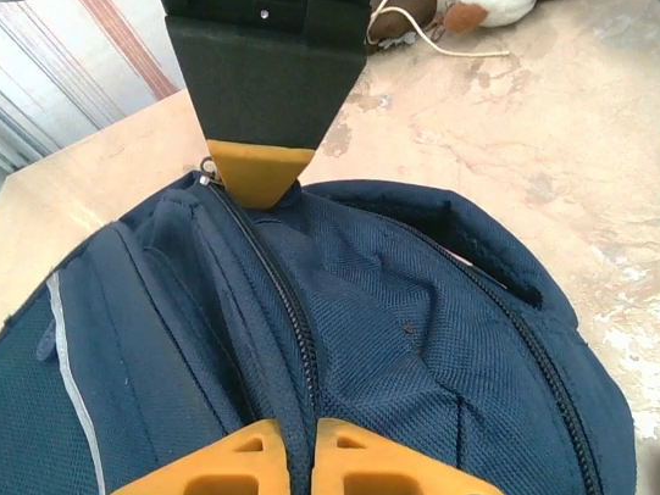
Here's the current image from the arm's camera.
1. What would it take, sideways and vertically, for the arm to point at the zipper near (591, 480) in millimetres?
right by 63 mm, down by 14 mm
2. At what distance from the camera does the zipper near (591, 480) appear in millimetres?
approx. 101 mm
